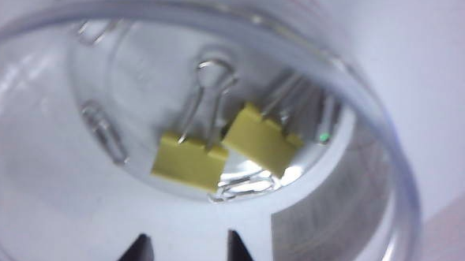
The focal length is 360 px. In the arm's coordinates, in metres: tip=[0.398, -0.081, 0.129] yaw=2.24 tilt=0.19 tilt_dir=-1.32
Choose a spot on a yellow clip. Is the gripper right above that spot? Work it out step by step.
Yellow clip: pixel (254, 136)
Where the gripper would land: (218, 163)
Gap right in the image: about 0.013 m
Gap up in the image: about 0.013 m
Image right, in the arm's axes = (cos(yaw), sin(yaw)) = (cos(2.24), sin(2.24)) = (-0.620, 0.784)
Image up, in the arm's axes = (-sin(yaw), cos(yaw)) = (-0.784, -0.620)
Move = gap right * image right + gap up * image up = 0.013 * (-0.620, 0.784) + 0.013 * (-0.784, -0.620) = (-0.018, 0.002) m
Target = tip + move = (0.398, -0.081) + (-0.018, 0.002) = (0.380, -0.079) m
Distance to move = sqrt((-0.018)^2 + 0.002^2) = 0.018 m
Lined up (within 0.02 m)? 0.018 < 0.02, so yes
